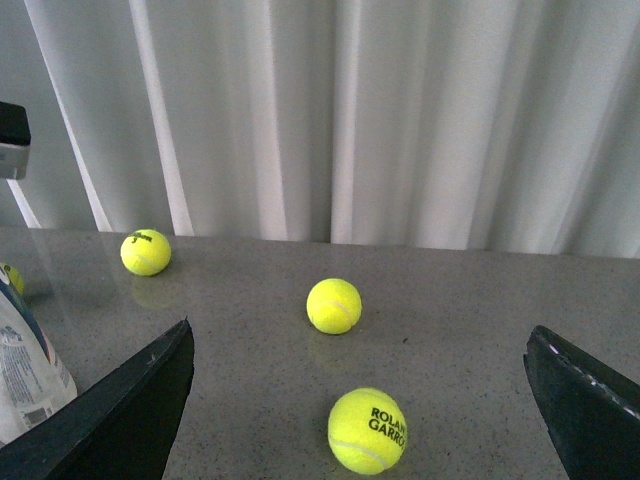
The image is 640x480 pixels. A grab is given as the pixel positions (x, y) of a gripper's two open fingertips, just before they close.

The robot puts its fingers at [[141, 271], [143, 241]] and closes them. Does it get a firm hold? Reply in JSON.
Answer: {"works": true}

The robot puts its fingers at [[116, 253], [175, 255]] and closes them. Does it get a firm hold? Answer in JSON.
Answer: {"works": true}

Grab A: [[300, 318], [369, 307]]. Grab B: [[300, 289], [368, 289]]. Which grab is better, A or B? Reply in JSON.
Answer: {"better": "A", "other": "slips"}

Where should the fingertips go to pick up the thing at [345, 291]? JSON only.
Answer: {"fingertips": [[301, 310], [367, 309]]}

